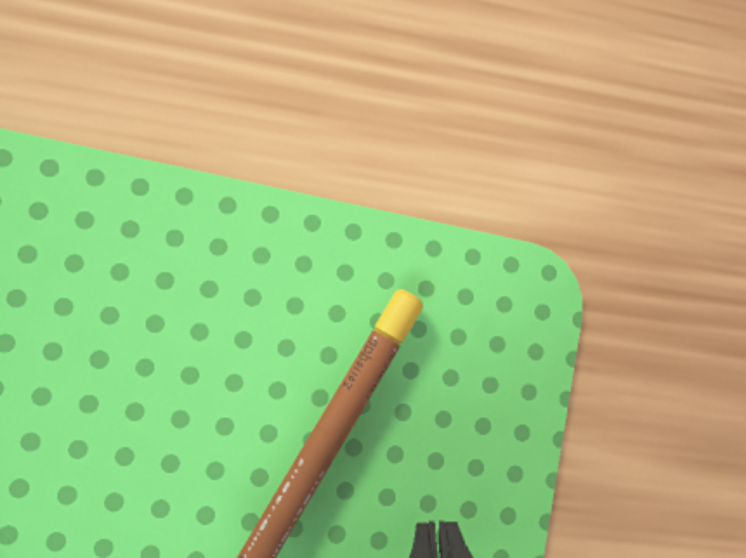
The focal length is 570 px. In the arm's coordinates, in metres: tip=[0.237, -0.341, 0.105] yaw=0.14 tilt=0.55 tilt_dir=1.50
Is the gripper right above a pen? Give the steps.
Pen: pixel (327, 439)
Where the gripper would land: (430, 517)
Error right in the image ~ -0.025 m
Error up in the image ~ 0.023 m
Image right, in the arm's axes = (cos(yaw), sin(yaw)) = (cos(0.14), sin(0.14)) = (0.990, 0.140)
Image up, in the arm's axes = (-sin(yaw), cos(yaw)) = (-0.140, 0.990)
Move = error right * image right + error up * image up = -0.025 * (0.990, 0.140) + 0.023 * (-0.140, 0.990) = (-0.028, 0.019) m
Goal = tip + move = (0.237, -0.341) + (-0.028, 0.019) = (0.209, -0.322) m
Length of the move = sqrt((-0.028)**2 + 0.019**2) = 0.034 m
Lined up (within 0.02 m)? 0.034 >= 0.02, so no
